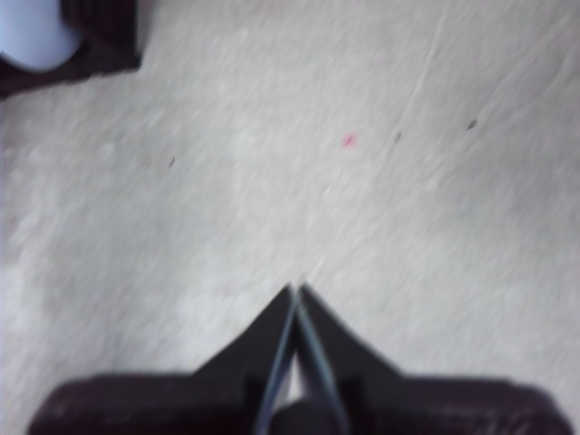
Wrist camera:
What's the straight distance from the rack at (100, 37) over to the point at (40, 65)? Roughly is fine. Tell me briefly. Looks like 5 centimetres.
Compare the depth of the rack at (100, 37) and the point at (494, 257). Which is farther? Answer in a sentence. My answer is the rack at (100, 37).
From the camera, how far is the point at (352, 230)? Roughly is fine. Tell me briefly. Roughly 31 centimetres from the viewpoint.
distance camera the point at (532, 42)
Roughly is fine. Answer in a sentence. The camera is 30 centimetres from the point at (532, 42).
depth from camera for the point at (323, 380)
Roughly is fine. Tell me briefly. Roughly 8 centimetres from the viewpoint.
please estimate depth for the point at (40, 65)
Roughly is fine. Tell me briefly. 34 centimetres.
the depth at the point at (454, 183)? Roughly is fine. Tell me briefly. Around 30 centimetres.
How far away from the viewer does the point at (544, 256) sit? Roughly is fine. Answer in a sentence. It's roughly 27 centimetres from the lens.
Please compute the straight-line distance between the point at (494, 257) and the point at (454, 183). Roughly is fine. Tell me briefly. Looks like 6 centimetres.
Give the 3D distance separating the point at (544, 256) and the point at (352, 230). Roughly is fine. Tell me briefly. About 13 centimetres.
